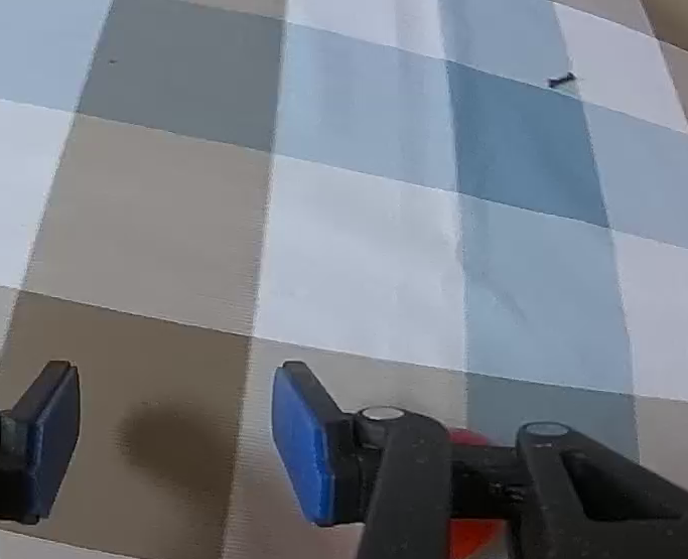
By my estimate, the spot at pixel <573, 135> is 28.2 cm from the camera.
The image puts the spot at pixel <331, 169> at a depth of 23.6 cm.
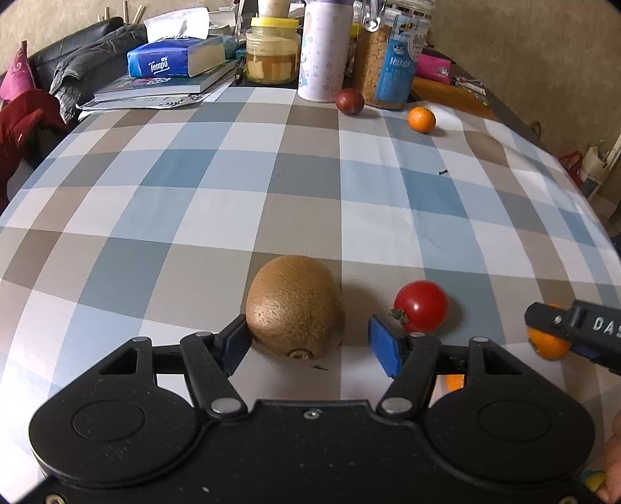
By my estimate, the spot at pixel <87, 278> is 17.0 cm from the camera.
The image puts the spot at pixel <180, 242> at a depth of 20.0 cm.
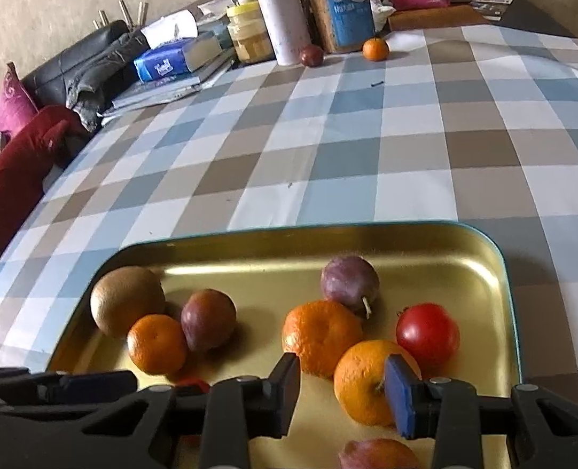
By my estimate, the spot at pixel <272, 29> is 58.4 cm from the camera.
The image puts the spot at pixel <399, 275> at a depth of 24.7 cm.
